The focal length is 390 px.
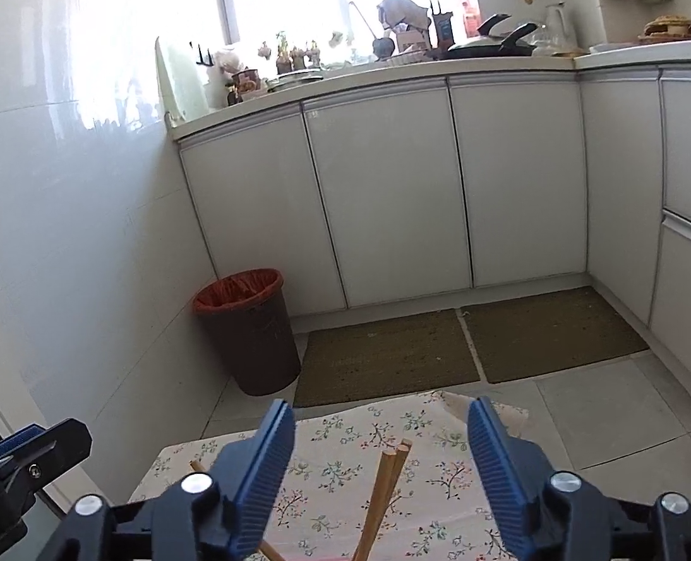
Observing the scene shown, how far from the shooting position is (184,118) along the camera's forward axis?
1.067 meters

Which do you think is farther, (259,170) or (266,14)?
(266,14)

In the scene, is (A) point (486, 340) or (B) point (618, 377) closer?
(B) point (618, 377)

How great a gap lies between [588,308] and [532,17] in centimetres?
121.4

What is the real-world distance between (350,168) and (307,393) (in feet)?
2.083

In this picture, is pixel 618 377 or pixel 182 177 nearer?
pixel 618 377

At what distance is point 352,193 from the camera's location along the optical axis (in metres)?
1.097

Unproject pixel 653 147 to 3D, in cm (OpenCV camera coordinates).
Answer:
(67.1, -31.7, 63.0)

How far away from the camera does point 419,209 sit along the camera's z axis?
109.9cm

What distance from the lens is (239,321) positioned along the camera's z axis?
96.5 centimetres

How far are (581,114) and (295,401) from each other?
46.12 inches

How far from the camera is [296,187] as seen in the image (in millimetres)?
1100

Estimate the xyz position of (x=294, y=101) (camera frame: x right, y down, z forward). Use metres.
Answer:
(-0.148, -0.496, 0.998)

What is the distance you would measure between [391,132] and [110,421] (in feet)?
3.212

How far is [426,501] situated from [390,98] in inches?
37.63

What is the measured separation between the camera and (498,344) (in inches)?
40.62

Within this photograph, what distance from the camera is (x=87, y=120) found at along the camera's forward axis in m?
0.676

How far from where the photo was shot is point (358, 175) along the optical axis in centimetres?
107.4

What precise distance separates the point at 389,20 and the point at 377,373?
117.5 cm

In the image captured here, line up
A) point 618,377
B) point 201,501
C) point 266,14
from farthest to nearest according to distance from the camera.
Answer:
point 266,14, point 618,377, point 201,501

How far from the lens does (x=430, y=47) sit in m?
1.306

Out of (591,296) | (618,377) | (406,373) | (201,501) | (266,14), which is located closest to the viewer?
(201,501)

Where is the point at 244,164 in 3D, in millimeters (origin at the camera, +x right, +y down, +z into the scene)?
(-299, -341, 1082)
